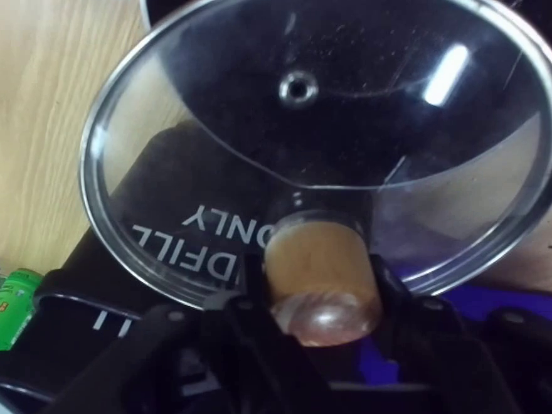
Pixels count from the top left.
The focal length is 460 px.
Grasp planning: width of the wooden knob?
3.3 cm wide.
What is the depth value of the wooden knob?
It's 13.9 cm away.
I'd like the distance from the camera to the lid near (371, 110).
14.3 cm, roughly.
